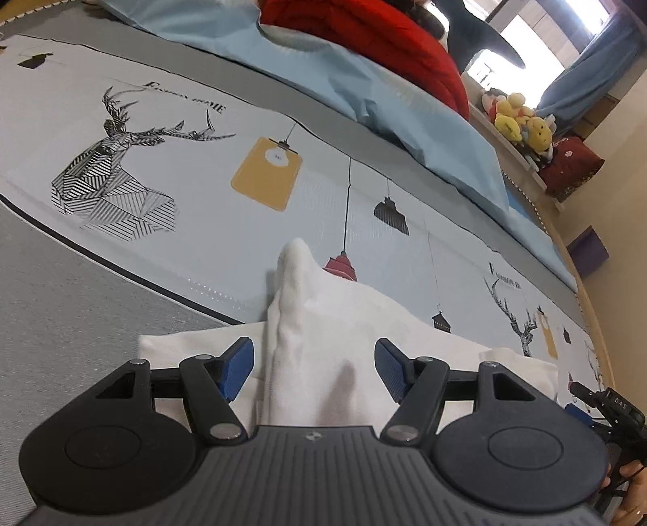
Q1. Answer this for the image: point <137, 151> closer to the camera than point <503, 134>? True or false?
A1. true

Q2. Checking: how far is point <114, 283> from my camera right now? No need to be exact.
A2. 17cm

Q3. Which has the lower depth value, point <358, 15> or point <379, 396>?
A3. point <379, 396>

Q4. Point <211, 421> is how far from point <364, 85>? No need to be exact.
A4. 63cm

Q5. What's the depth to point <211, 421>? No need to be exact.
A5. 6cm

Q6. the depth at point <364, 85>? No need to be exact.
A6. 52cm

